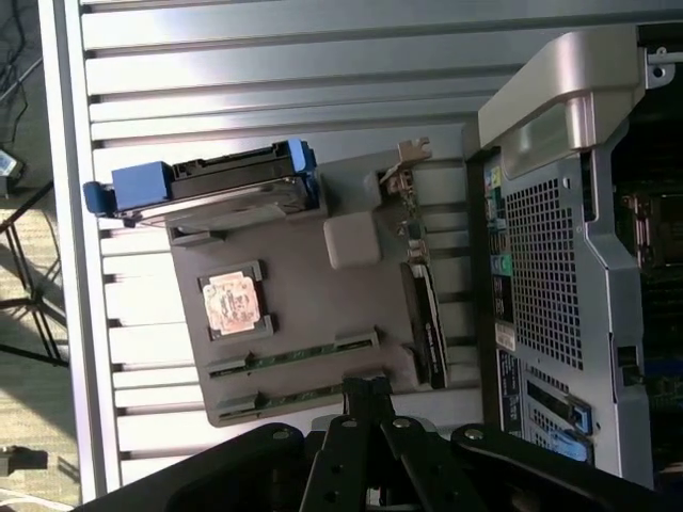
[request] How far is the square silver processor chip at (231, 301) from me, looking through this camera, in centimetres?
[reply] 34.9 cm.
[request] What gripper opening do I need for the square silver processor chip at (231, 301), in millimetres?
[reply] 45 mm.
